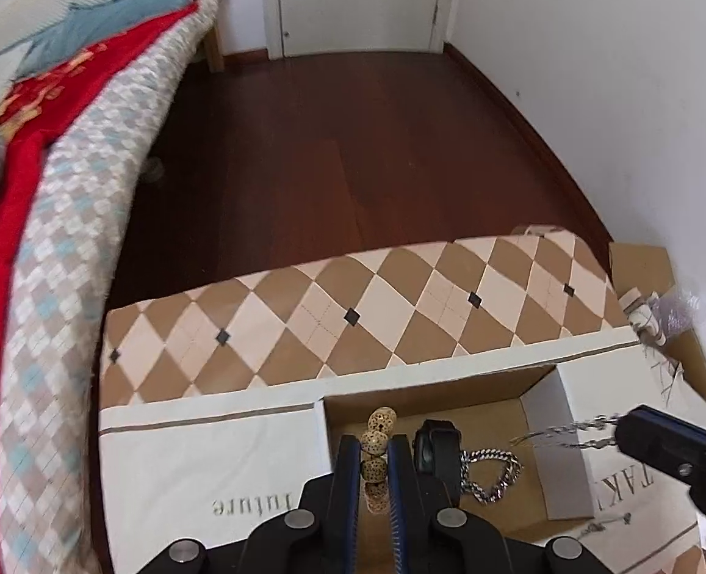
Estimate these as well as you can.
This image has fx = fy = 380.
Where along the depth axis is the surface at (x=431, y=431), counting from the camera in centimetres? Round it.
24 centimetres
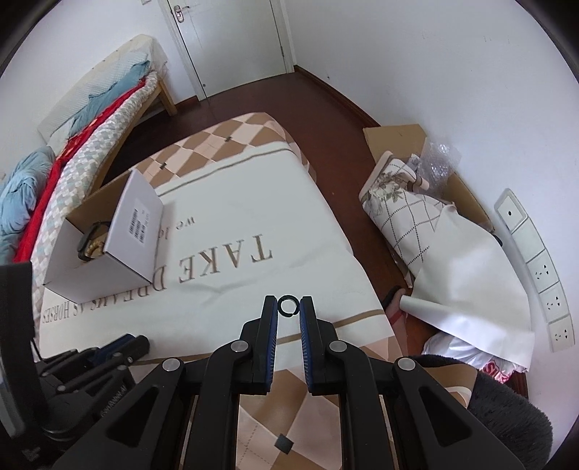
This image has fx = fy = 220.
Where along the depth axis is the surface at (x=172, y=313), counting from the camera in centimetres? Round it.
19 centimetres
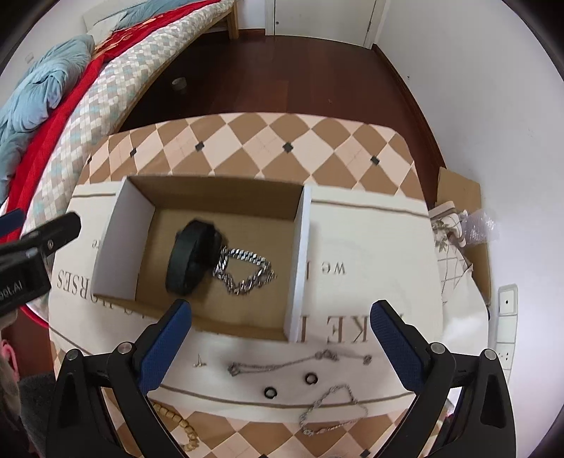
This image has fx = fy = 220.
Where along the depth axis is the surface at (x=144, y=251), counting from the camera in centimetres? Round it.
21 centimetres
